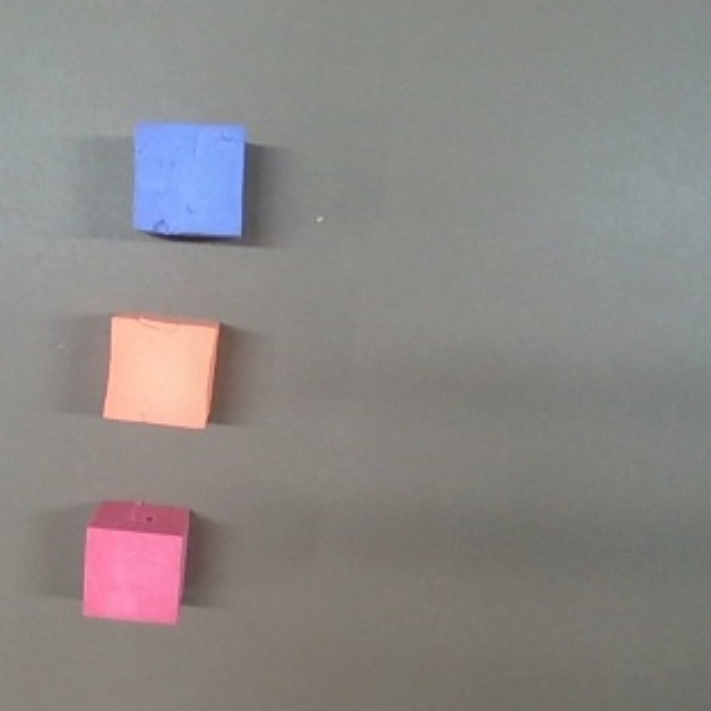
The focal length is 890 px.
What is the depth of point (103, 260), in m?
0.561
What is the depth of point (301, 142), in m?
0.543
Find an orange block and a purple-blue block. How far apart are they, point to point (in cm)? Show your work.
Orange block: at (162, 358), depth ≈ 51.4 cm
Purple-blue block: at (188, 165), depth ≈ 49.2 cm
Gap across the image ≈ 10.7 cm
Depth gap = 51.4 - 49.2 = 2.2 cm
Total distance = sqrt(gap across the image^2 + depth gap^2) = sqrt(10.7^2 + 2.2^2) = 10.9 cm
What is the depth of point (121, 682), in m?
0.630
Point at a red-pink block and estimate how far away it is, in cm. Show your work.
Pixel: (135, 543)
Edges: (129, 618), (140, 502)
Apparent size = sqrt((140 - 129)^2 + (618 - 502)^2) = 117 px
Real size ≈ 7.8 cm
Distance = focal length * real size / apparent size = 890 * 7.8 / 117 = 59.3 cm
